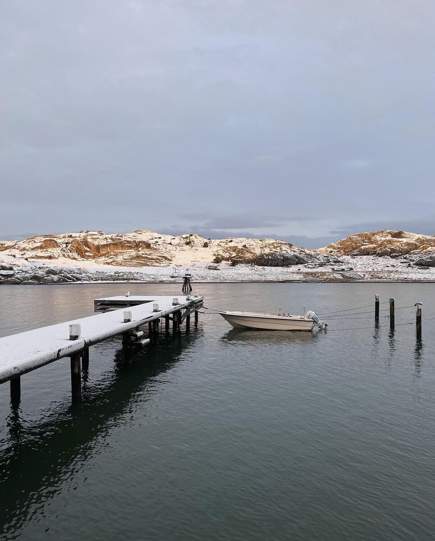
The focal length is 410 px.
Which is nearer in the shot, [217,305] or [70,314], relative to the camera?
[70,314]

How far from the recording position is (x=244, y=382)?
19.0m

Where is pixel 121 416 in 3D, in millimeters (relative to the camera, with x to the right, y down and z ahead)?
(-3582, 5441, 15234)

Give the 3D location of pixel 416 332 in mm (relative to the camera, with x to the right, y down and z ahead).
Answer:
(14644, 4599, 30078)

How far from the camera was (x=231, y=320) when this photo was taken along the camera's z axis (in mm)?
33469

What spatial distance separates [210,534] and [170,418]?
20.8ft

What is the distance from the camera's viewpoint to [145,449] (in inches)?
485

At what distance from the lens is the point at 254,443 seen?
12.7 m

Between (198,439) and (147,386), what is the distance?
21.6 feet

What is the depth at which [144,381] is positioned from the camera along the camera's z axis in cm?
1992

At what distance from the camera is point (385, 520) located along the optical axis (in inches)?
357

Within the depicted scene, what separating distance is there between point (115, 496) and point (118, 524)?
113 centimetres

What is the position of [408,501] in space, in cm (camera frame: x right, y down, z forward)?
(457, 551, 976)

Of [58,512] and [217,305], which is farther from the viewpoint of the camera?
[217,305]

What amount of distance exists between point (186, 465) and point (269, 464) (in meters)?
2.33

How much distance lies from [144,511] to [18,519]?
2782 millimetres

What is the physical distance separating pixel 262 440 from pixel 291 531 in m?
4.22

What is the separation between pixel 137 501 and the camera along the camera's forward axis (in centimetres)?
970

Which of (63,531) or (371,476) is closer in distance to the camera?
(63,531)

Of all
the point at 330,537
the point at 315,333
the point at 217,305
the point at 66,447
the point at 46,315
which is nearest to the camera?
the point at 330,537

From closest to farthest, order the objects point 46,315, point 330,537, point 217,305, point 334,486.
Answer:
point 330,537
point 334,486
point 46,315
point 217,305

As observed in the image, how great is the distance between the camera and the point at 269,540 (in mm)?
8391

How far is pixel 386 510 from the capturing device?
9.39 m
